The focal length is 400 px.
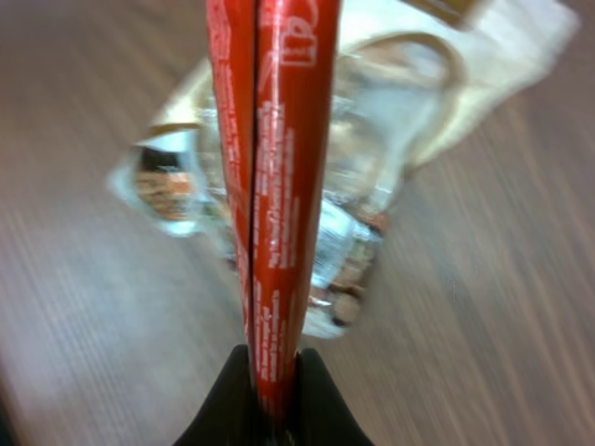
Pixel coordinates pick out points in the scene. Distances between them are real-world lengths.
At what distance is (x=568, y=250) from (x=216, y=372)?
0.689ft

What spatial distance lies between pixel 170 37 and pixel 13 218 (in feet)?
0.512

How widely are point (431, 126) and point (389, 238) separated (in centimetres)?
6.7

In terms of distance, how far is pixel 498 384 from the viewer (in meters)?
0.225

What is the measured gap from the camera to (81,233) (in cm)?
25.0

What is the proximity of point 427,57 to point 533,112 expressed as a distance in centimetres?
6.5

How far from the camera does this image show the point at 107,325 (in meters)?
0.248

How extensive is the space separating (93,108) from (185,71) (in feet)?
0.211

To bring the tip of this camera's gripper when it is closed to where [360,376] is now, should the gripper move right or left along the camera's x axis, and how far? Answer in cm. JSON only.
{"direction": "right", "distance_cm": 4.0}

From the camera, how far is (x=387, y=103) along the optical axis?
9.03 inches

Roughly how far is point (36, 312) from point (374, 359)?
0.708 feet

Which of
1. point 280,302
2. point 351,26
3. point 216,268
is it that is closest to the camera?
point 280,302

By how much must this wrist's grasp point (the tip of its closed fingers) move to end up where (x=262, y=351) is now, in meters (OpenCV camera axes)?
(-0.002, -0.012, -0.023)

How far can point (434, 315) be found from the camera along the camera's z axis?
228mm

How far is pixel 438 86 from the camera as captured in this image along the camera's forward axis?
22.7cm

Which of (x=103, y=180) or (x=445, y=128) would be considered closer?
(x=445, y=128)

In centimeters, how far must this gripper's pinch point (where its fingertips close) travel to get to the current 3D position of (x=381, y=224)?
14.9

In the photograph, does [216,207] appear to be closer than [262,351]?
No

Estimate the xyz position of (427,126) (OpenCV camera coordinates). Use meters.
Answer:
(0.073, -0.054, 0.228)

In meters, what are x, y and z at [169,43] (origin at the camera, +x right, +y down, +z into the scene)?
(-0.079, -0.111, 0.243)

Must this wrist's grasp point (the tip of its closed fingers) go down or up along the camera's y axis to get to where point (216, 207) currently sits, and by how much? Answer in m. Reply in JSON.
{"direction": "up", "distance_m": 0.043}

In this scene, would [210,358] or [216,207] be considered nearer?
[216,207]

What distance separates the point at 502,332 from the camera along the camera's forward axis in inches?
8.85

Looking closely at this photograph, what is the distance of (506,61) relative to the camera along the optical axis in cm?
22.3

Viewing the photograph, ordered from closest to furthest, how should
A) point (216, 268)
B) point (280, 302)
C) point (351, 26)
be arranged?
point (280, 302) → point (351, 26) → point (216, 268)

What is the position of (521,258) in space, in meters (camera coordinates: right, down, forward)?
(0.122, 0.019, 0.224)

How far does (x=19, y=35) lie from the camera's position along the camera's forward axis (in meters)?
0.254
